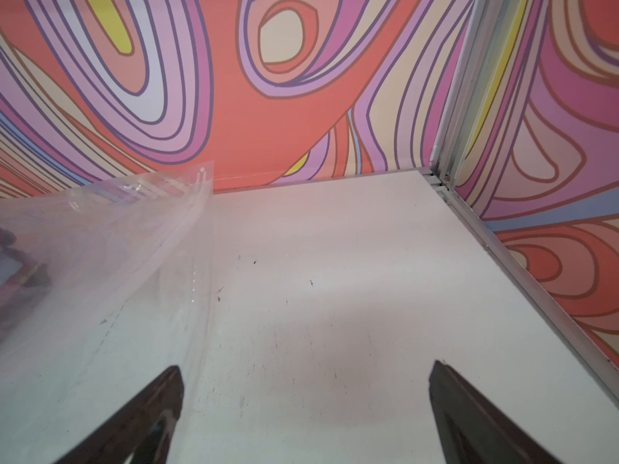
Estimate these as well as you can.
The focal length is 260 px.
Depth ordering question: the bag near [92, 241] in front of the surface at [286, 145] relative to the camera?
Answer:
Yes.
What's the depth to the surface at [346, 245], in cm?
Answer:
31.8 centimeters.
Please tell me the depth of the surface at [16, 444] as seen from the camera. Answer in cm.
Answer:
18.7 centimeters.
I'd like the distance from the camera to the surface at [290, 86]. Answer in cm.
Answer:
36.7 centimeters.
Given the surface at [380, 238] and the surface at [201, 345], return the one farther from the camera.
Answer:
The surface at [380, 238].
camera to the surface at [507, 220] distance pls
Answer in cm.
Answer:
34.0 centimeters.
